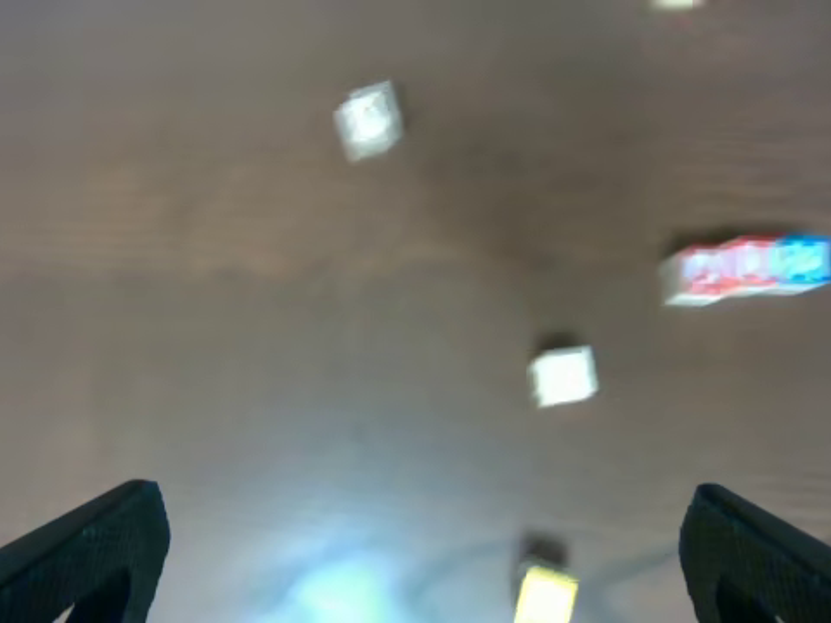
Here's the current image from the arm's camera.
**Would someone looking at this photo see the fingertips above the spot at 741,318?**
no

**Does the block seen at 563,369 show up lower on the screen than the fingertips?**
no

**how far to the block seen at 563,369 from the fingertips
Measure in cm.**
27.2

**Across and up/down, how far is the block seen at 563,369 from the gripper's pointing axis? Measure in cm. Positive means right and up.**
9.0, -11.4

